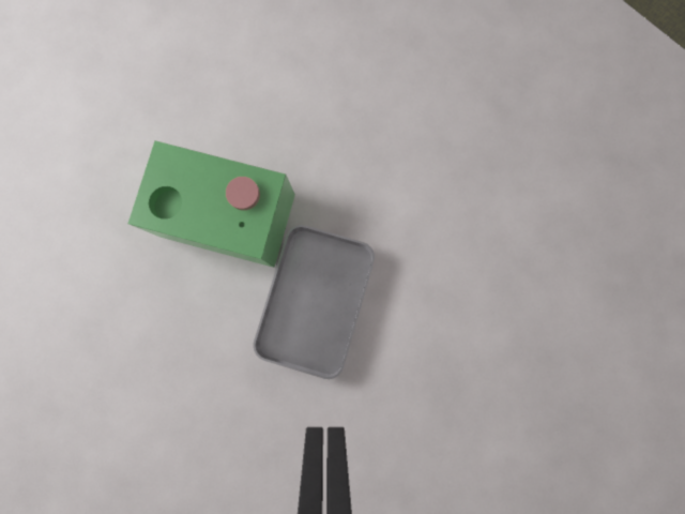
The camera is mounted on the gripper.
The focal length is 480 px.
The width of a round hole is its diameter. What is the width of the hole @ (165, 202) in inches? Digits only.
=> 1.0
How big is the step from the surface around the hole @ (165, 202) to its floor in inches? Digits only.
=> 0.5
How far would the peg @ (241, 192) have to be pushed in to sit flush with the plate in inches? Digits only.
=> 0.3
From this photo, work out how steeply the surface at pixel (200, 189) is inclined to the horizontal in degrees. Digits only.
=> 0
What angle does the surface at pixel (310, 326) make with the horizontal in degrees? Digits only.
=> 0
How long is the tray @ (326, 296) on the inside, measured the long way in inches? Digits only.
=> 4.5
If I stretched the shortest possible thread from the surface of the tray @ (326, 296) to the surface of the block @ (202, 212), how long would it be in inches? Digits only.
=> 0.2
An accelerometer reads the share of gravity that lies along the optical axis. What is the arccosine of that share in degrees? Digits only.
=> 7
